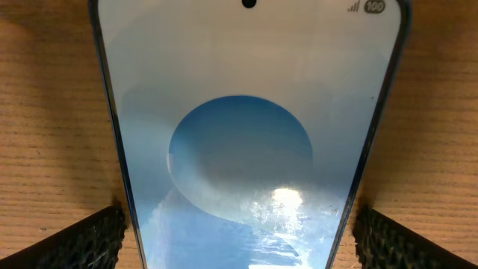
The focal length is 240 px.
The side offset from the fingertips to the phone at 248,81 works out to 0.3 cm right.
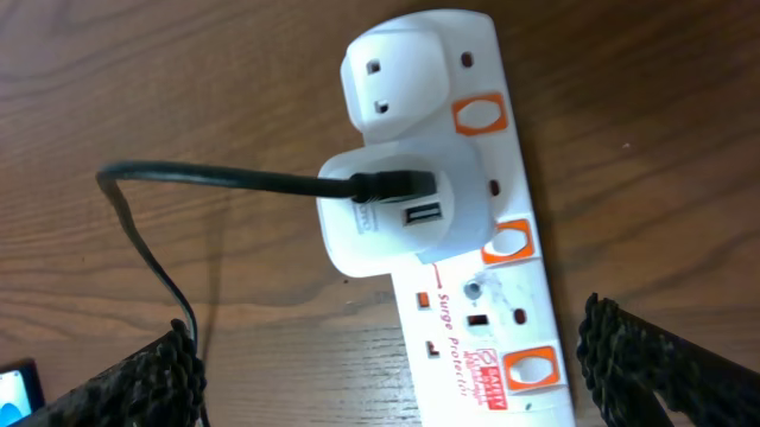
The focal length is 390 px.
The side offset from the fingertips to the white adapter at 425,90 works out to 2.0 cm right.
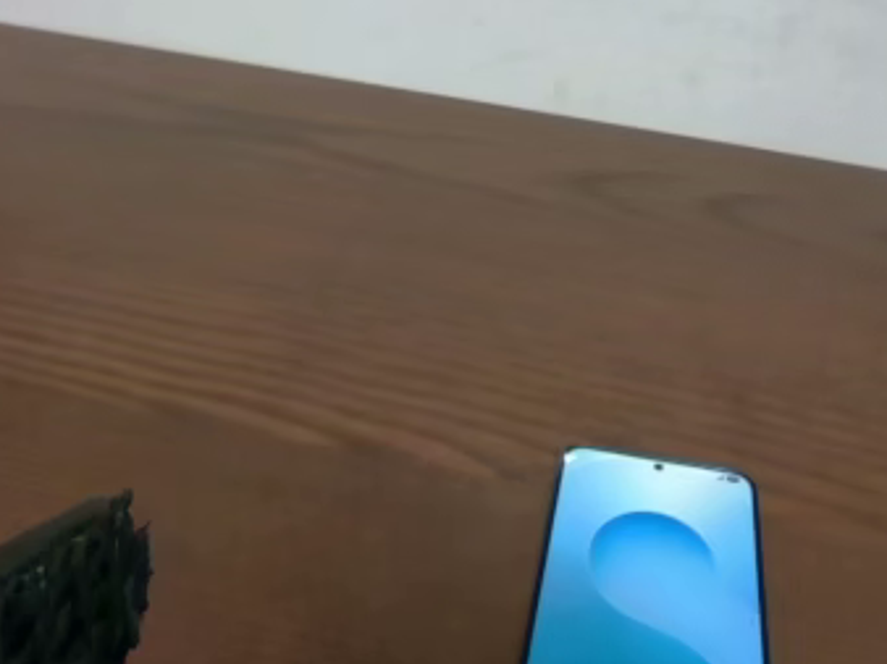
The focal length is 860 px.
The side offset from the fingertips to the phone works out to 2.8 cm right.
